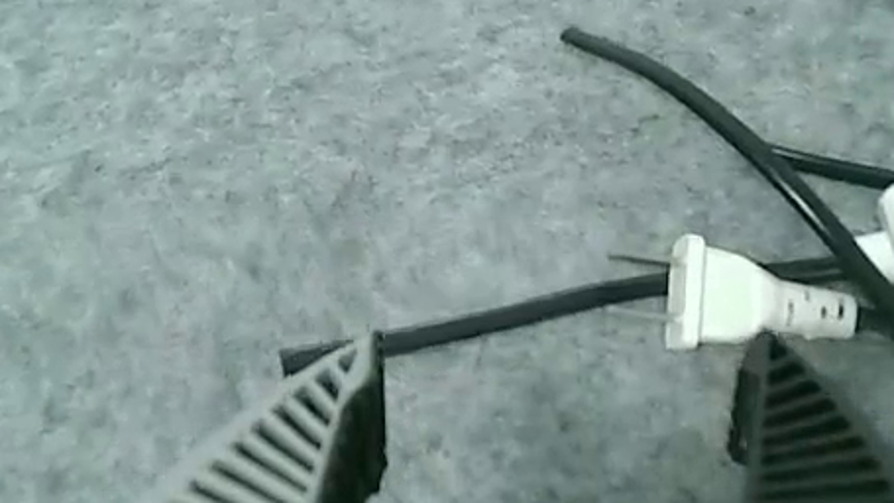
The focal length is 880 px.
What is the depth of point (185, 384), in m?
0.199
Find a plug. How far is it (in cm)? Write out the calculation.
Location: (722, 299)
Endpoints: (669, 291), (836, 291)
Apparent size = 836 - 669 = 167 px
Physical size: about 3.8 cm
Depth = focal length * physical size / apparent size = 880 * 3.8 / 167 = 20.0 cm
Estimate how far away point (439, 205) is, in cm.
22.3
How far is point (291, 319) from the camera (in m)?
0.207
